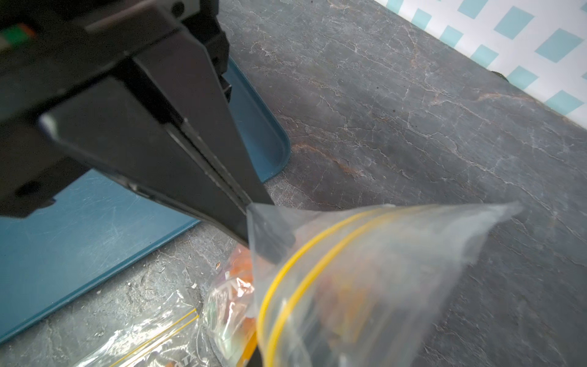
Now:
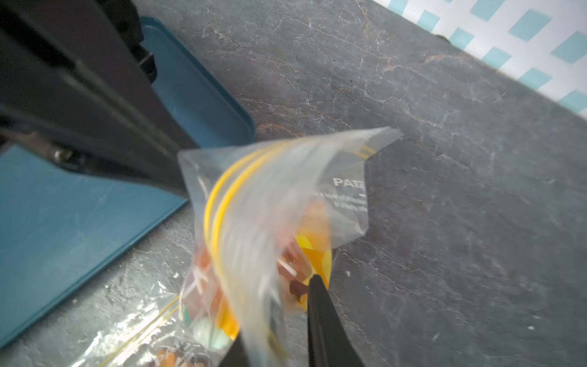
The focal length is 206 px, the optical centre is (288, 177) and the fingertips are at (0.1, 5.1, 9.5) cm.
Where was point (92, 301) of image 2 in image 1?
[113, 296]
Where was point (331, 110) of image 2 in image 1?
[370, 139]
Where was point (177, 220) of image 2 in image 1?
[203, 229]
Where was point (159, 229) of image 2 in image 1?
[185, 235]
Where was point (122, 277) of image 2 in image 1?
[144, 277]
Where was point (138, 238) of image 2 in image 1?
[165, 241]
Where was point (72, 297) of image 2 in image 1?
[97, 288]
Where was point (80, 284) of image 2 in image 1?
[105, 278]
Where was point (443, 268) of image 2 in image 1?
[485, 339]
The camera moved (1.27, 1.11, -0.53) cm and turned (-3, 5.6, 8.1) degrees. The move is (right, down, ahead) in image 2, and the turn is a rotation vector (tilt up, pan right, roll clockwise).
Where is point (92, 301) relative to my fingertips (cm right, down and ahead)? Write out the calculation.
In image 1: (113, 296)
Lens distortion: small
Corrected for the turn = (113, 296) rotated by (3, -5.6, -8.1) degrees = (102, 318)
Disparity in y = 318 - 301 = 17 px
Pixels from centre = 318 - 177 = 141 px
Depth = (focal length × move down - pixels from centre × move ahead) / disparity = (206 × 1.11 - 141 × (-0.53)) / 17 = (228.66 - (-74.73)) / 17 = 303.39 / 17 = 17.8 cm
Right of the camera ≈ -17.0 cm
Down from the camera ≈ 10.0 cm
From the fingertips = (right, down, depth) - fingertips = (-17.0, 10.0, 17.8) - (0.1, 5.1, 9.5) = (-17.1, 4.9, 8.3) cm
Would closing now pinch that exact spot? no
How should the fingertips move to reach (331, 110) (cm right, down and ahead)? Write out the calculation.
In image 1: (370, 139)
Lens distortion: small
Corrected for the turn = (370, 139) rotated by (3, -5.6, -8.1) degrees = (342, 120)
Disparity in x = 342 - 331 = 11 px
Pixels from centre = 342 - 288 = 54 px
Depth = (focal length × move right - pixels from centre × move ahead) / disparity = (206 × 1.27 - 54 × (-0.53)) / 11 = (261.62 - (-28.62)) / 11 = 290.24 / 11 = 26.4 cm
Right of the camera ≈ 5.6 cm
Down from the camera ≈ -8.0 cm
From the fingertips = (right, down, depth) - fingertips = (5.6, -8.0, 26.4) - (0.1, 5.1, 9.5) = (5.5, -13.1, 16.9) cm
Would closing now pinch that exact spot? no
